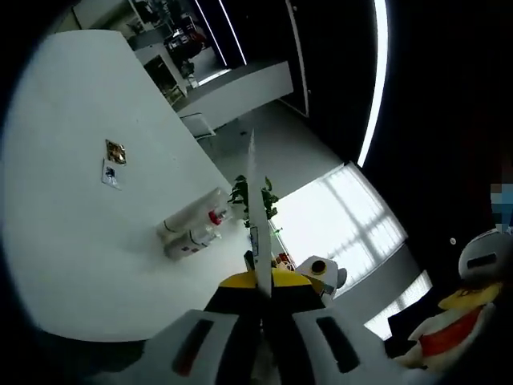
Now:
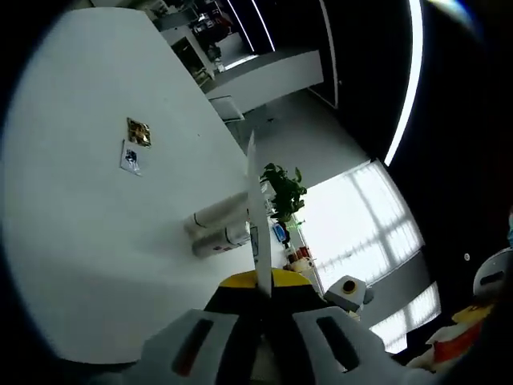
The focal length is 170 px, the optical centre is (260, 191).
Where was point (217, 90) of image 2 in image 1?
[189, 107]
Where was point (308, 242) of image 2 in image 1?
[287, 248]
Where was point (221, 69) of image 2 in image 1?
[194, 85]
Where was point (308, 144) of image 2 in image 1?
[281, 154]
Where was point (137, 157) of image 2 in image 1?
[115, 173]
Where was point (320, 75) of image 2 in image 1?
[290, 86]
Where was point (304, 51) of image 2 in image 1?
[274, 63]
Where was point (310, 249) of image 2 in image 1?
[289, 255]
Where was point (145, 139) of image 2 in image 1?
[121, 158]
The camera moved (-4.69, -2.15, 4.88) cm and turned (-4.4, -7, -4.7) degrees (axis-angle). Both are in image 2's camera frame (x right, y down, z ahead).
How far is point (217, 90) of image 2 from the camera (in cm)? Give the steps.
Match in image 1: (189, 107)
Lens distortion: too large to triangulate
Depth: about 239.0 cm
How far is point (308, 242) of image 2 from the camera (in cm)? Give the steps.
Match in image 1: (287, 248)
Lens distortion: small
Without the rotation = (287, 248) rotated by (4.4, 7, 4.7) degrees = (304, 238)
Shift in x = 304 - 308 = -4 px, too small to triangulate
Depth: about 237.8 cm
